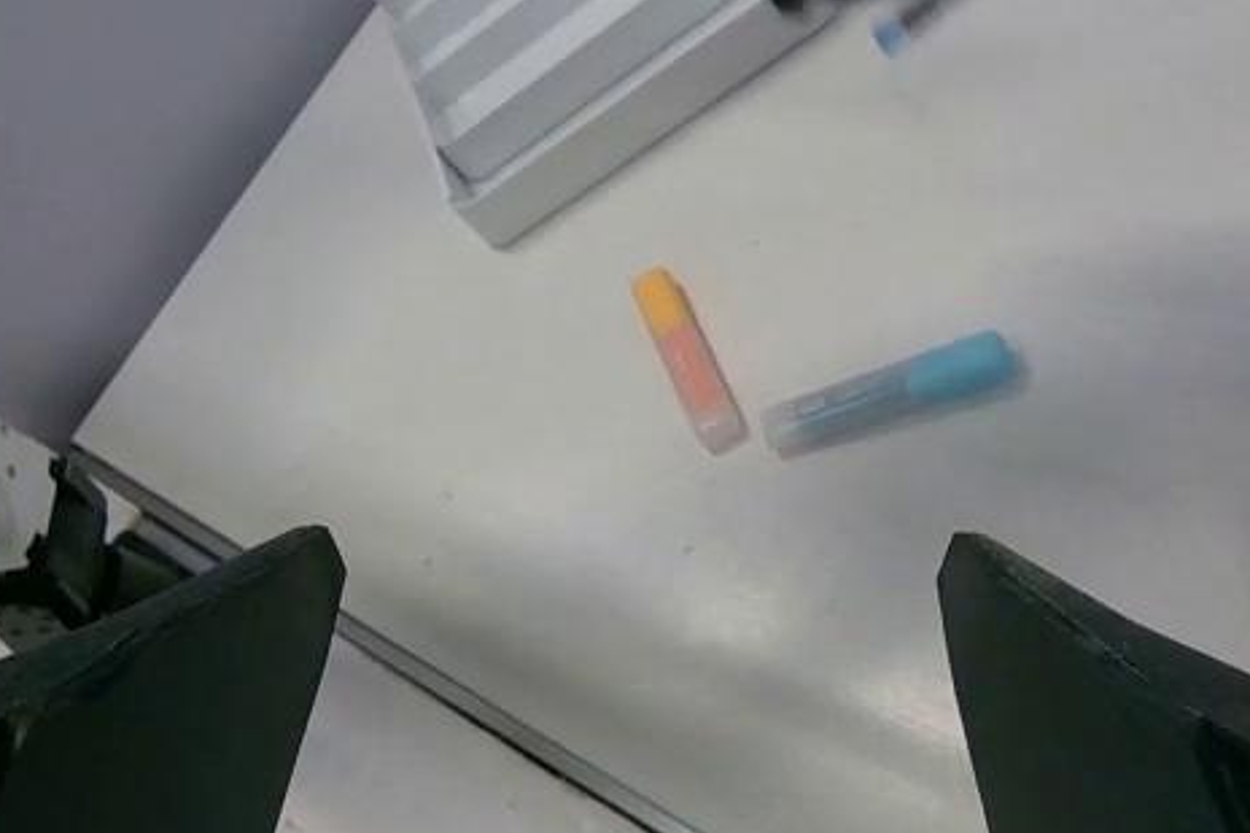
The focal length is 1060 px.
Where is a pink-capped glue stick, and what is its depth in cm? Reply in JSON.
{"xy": [691, 362], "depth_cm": 55.0}
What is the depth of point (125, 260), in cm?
84.7
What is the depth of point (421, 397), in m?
0.65
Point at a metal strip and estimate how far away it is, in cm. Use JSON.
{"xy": [642, 812], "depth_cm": 45.6}
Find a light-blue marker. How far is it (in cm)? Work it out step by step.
Pixel: (895, 392)
Opposite edges: (763, 432), (1018, 354)
Apparent span = √((1018 - 763)² + (432 - 354)²) = 267 px
Actual span ≈ 12.3 cm
Distance = focal length × actual span / apparent span = 1060 × 12.3 / 267 = 48.8 cm
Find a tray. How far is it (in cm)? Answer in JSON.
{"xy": [599, 36], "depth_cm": 68.2}
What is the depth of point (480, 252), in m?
0.69
